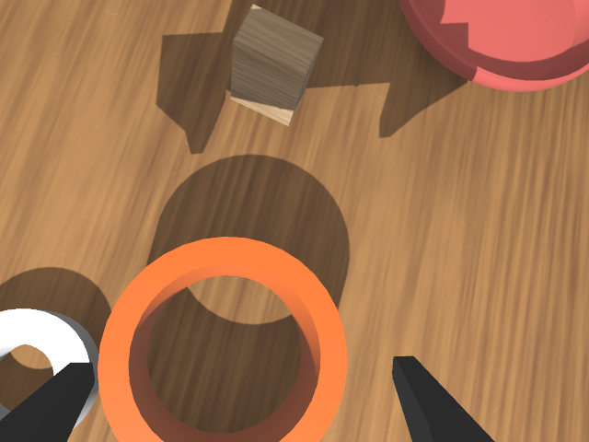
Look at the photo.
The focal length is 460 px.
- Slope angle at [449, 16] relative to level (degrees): 0°
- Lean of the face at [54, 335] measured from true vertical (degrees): 90°
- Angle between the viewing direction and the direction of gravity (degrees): 16°
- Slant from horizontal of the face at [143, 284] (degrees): 0°
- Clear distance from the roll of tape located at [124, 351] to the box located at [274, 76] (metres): 0.077 metres
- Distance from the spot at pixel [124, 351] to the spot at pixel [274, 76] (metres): 0.138 metres
